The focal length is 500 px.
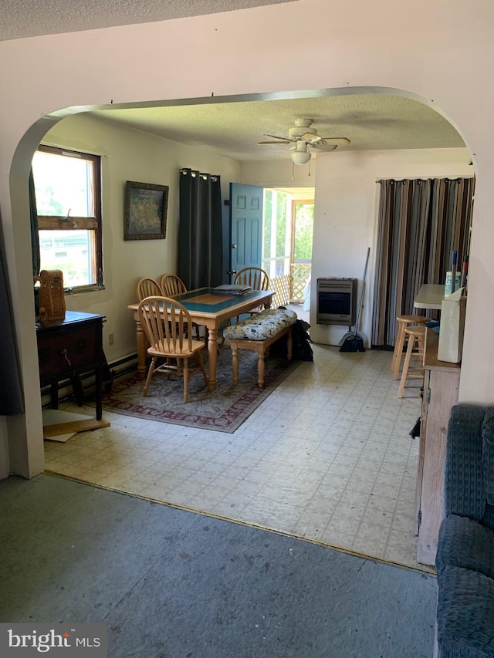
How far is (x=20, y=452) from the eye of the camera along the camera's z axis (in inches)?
108

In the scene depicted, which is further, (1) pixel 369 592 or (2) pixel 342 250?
(2) pixel 342 250

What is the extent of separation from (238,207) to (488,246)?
4.86 metres

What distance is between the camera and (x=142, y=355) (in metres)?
4.58

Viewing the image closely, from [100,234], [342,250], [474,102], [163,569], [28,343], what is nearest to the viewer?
[474,102]

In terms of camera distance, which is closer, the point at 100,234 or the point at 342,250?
the point at 100,234

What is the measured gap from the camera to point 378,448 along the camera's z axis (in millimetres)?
3240

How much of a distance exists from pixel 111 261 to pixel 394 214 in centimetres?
312

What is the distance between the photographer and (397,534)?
232 cm

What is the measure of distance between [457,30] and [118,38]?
135 centimetres

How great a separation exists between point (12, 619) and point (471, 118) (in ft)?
7.80

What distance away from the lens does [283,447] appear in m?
3.24

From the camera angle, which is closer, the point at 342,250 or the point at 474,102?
the point at 474,102

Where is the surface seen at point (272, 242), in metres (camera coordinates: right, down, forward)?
(0.44, -1.46, 8.55)

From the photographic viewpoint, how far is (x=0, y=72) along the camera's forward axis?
2416mm

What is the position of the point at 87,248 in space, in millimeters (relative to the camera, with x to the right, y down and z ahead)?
(-1343, -676, 4254)

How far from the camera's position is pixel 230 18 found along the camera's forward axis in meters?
1.93

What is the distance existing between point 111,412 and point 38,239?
1.36 metres

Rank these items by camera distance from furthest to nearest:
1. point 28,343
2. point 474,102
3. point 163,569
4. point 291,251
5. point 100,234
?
point 291,251 > point 100,234 > point 28,343 > point 163,569 > point 474,102

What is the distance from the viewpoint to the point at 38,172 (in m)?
3.67

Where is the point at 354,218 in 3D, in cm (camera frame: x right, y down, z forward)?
(123, -127, 579)

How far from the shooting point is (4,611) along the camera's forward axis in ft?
6.03

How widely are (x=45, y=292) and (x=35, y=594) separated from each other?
174cm
